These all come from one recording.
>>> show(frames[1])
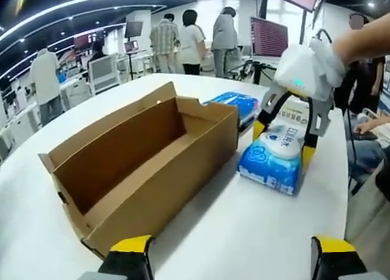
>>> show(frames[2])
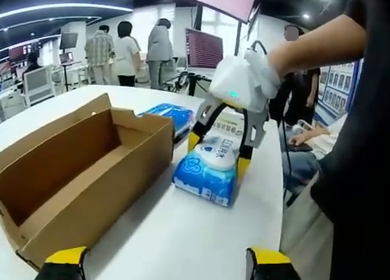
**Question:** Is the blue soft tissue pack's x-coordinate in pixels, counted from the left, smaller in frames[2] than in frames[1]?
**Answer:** Yes

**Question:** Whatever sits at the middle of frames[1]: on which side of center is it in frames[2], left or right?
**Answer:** Left

